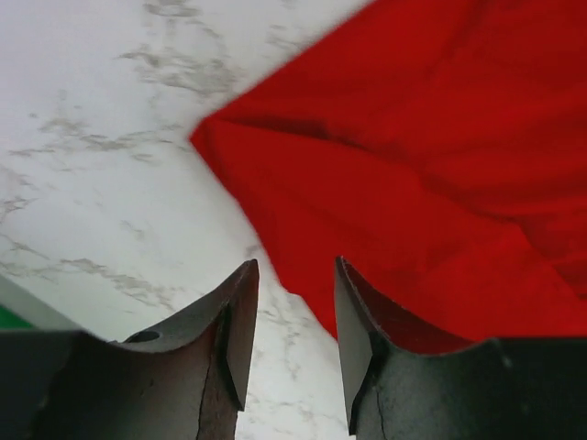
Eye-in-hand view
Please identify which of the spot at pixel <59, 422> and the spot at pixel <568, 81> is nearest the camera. Looks like the spot at pixel <59, 422>.
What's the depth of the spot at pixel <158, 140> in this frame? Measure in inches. Estimated at 9.4 inches.
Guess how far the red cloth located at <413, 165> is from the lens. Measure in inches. Estimated at 9.4 inches.
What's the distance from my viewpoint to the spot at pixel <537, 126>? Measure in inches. Roughly 9.0 inches.
